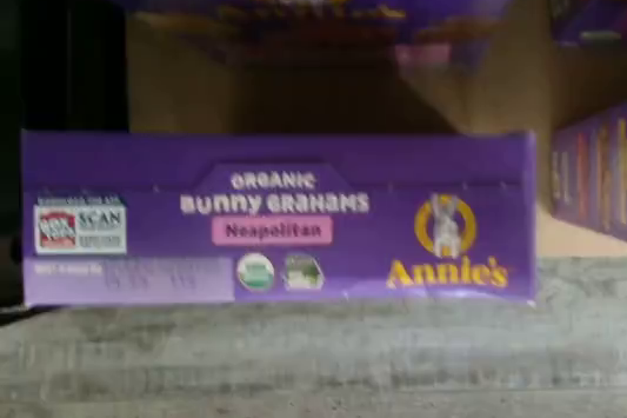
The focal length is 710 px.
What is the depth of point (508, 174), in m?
0.183
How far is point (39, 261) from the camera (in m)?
0.189
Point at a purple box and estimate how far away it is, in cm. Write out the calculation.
Position in the image: (137, 219)
Edge pixels: (25, 219), (533, 219)
Apparent size = 533 − 25 = 508 px
Real size ≈ 13.4 cm
Depth = focal length × real size / apparent size = 710 × 13.4 / 508 = 18.7 cm
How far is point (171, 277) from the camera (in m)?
0.187
